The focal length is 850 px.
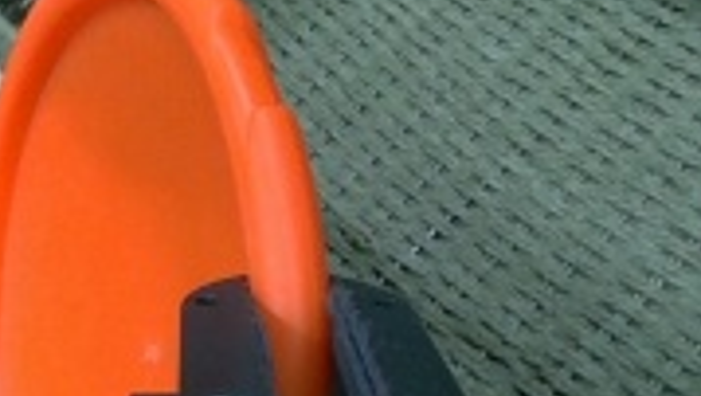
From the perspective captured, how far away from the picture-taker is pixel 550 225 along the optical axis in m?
0.353

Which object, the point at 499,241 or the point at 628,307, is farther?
the point at 499,241

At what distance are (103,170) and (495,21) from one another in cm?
28.5

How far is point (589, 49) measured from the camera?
396 mm

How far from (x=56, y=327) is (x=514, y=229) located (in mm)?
215

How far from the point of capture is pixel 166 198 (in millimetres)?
153

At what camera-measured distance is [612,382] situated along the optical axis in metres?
0.312

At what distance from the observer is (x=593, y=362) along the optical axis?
0.317 metres

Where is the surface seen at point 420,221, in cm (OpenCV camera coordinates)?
(2.8, 1.0, 36.4)

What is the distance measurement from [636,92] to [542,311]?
0.107 metres

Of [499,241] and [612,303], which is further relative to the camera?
[499,241]

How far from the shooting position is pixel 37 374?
0.615 ft

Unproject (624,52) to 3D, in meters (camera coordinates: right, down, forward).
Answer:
(0.113, -0.060, 0.392)

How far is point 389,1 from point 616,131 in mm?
131

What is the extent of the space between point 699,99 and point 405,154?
0.380ft

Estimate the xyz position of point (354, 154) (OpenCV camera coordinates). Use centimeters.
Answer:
(0.0, -1.9, 39.0)

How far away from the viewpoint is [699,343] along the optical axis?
31.6 centimetres

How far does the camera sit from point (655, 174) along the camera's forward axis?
14.06 inches

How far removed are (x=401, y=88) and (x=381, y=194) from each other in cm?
5.9

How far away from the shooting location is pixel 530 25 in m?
0.410
